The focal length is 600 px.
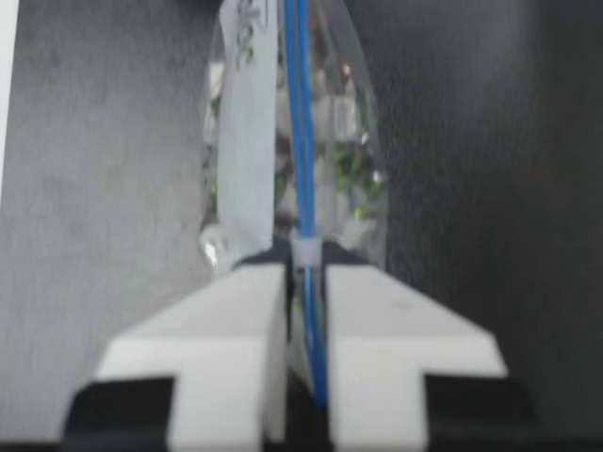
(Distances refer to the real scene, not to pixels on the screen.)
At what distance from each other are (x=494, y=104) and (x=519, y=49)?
0.036 m

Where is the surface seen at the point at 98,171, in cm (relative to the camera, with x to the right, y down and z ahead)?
(-10.0, -3.1, 29.9)

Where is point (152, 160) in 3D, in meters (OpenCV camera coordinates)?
(-0.074, -0.037, 0.302)

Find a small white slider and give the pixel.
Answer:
[302, 250]

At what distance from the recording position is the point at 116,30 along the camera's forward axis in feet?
1.025

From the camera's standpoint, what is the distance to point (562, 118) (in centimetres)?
32.0

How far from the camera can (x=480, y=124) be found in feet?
1.039

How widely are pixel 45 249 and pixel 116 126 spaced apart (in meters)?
0.070

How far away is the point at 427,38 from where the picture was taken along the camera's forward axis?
1.058 feet

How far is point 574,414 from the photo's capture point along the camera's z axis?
0.968 feet

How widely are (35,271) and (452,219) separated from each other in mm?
208

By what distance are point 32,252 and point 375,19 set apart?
0.213 m

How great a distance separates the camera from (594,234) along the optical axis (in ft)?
1.020

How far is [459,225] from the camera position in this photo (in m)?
0.306

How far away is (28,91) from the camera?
304 millimetres
